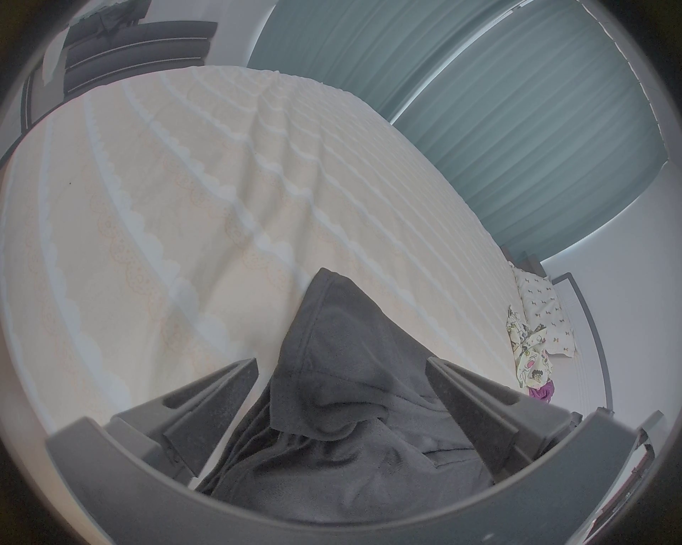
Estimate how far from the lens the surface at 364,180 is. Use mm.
301 mm
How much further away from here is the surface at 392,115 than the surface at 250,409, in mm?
1000 mm
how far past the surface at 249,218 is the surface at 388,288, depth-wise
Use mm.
60 mm
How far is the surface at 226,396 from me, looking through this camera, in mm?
61 mm
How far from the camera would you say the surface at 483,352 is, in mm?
287 mm
